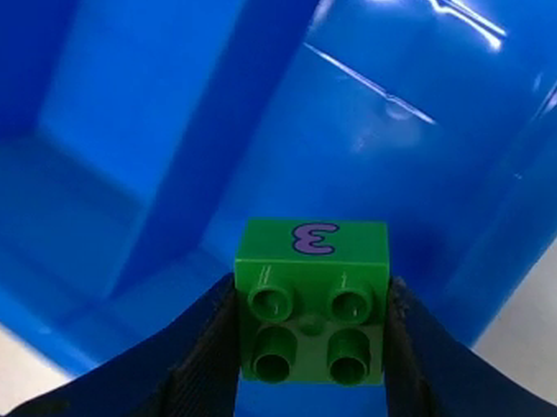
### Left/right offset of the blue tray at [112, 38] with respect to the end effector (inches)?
3.1 to the left

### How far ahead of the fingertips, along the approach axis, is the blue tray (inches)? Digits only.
4.6

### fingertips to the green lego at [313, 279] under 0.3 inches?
No

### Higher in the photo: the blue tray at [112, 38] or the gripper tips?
The blue tray at [112, 38]

